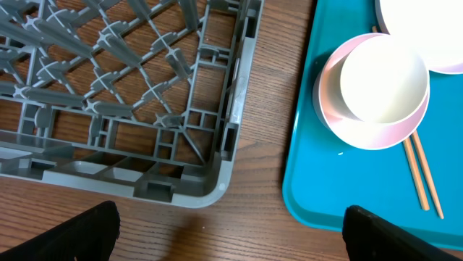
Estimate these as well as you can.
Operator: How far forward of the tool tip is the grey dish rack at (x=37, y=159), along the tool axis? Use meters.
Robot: Looks like 0.093 meters.
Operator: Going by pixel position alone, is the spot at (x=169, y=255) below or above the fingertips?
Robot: In the frame, the spot at (x=169, y=255) is below the fingertips.
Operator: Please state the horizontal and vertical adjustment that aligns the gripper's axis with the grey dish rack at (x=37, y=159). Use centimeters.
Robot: Shift 16.1 centimeters left and 3.5 centimeters down.
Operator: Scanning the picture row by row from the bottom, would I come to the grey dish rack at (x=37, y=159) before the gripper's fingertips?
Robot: No.
